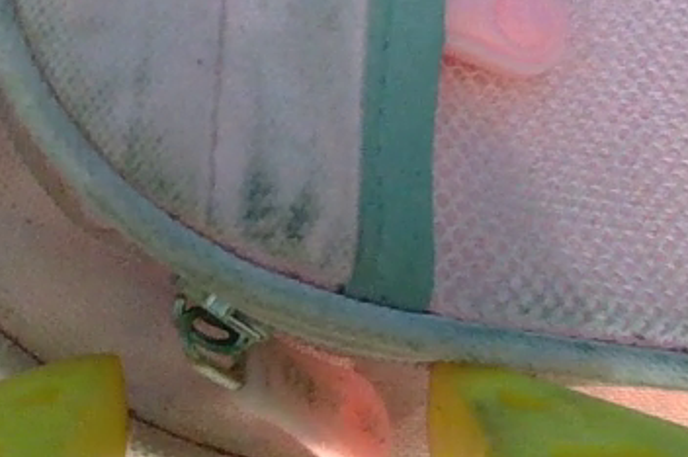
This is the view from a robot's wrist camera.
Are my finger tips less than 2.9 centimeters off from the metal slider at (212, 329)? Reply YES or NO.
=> YES
